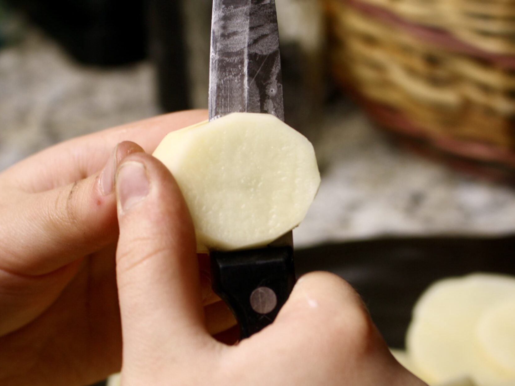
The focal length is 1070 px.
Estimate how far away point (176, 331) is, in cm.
28.4
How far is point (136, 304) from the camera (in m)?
0.29
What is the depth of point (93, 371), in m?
0.43
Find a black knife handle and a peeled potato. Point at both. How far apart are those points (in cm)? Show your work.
Black knife handle: pixel (254, 284), depth ≈ 30.5 cm
Peeled potato: pixel (242, 178), depth ≈ 30.8 cm
Gap across the image ≈ 3.1 cm
Depth gap = 30.8 - 30.5 = 0.3 cm
Straight-line distance = √(gap across the image² + depth gap²) = √(3.1² + 0.3²) = 3.1 cm
